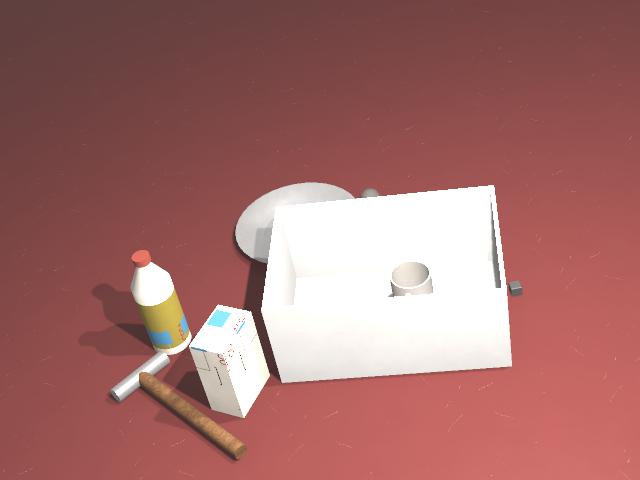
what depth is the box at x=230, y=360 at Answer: 1.6 m
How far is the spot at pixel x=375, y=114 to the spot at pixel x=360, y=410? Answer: 0.8 m
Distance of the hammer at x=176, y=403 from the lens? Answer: 1.7 m
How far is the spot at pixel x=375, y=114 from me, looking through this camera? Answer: 2.3 m
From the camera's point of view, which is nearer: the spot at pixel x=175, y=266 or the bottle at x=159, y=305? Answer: the bottle at x=159, y=305
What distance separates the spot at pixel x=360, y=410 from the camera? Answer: 1.6 m
